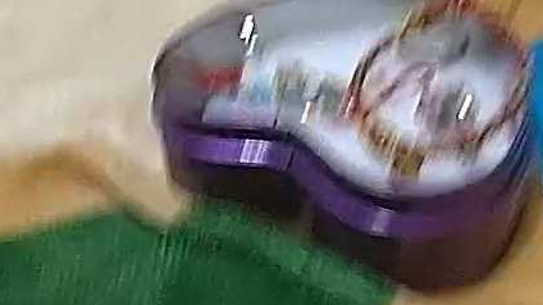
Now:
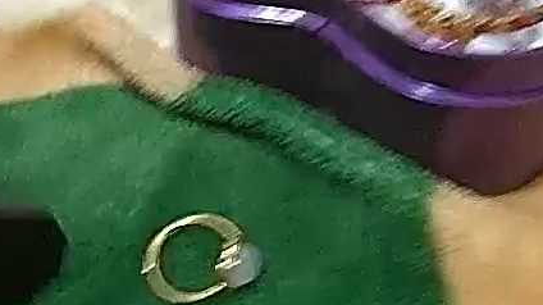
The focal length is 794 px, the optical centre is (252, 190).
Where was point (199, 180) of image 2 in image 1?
[194, 298]
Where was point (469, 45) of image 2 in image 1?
[420, 169]
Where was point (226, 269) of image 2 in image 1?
out of view
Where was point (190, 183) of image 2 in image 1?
[186, 302]
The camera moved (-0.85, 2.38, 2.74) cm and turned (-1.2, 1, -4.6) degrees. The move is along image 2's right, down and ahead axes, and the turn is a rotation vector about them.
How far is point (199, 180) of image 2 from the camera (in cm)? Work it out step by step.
In image 1: (194, 298)
Lens distortion: small
Without the rotation = (194, 298) rotated by (1.2, -1, 4.6) degrees = (172, 276)
Disparity in y = 276 - 180 = 96 px
Pixels from centre = 276 - 190 = 86 px
Depth = (focal length · move down - pixels from centre · move ahead) / disparity = (794 · 2.38 - 86 · 2.74) / 96 = (1889.72 - 235.64) / 96 = 1654.08 / 96 = 17.2 cm
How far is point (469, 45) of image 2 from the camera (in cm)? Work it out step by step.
In image 1: (420, 169)
Lens distortion: too large to triangulate
Depth by eye ≈ 14.5 cm
